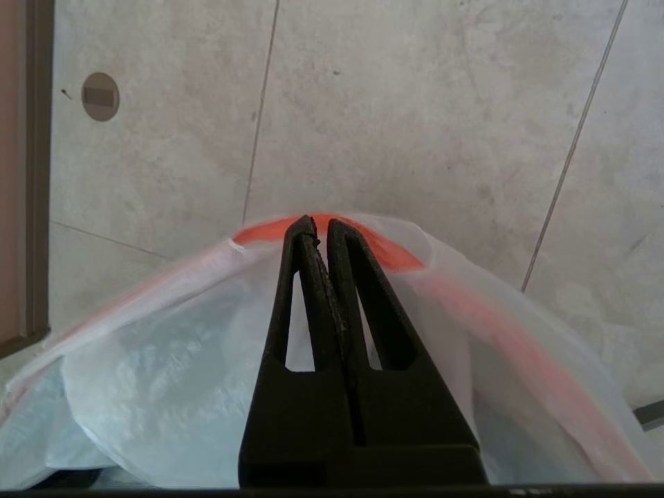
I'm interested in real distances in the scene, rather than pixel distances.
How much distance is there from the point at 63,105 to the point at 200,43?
0.22 m

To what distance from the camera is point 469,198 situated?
451 millimetres

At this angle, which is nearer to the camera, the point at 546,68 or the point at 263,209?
the point at 546,68

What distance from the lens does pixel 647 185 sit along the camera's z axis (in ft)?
1.34

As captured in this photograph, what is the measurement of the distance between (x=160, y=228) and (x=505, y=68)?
0.43m

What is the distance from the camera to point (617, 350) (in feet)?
1.44

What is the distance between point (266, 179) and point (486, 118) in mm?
236

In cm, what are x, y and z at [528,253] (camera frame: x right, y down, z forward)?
(18.6, 0.4, 44.5)

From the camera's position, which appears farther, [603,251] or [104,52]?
[104,52]

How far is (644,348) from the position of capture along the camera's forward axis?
433mm

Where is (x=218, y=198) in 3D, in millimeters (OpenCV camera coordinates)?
(-139, -61, 528)

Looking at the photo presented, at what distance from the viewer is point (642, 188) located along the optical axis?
409 mm

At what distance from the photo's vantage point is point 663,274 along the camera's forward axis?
0.42 metres

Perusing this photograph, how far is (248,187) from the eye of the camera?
51.4 cm

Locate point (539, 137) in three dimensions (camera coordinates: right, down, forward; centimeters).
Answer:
(18.8, -10.1, 42.4)

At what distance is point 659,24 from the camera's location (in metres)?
0.39

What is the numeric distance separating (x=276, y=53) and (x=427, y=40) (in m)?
0.16

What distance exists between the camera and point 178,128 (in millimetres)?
524

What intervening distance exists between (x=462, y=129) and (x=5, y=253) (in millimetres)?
603

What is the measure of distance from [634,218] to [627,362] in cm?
13.5
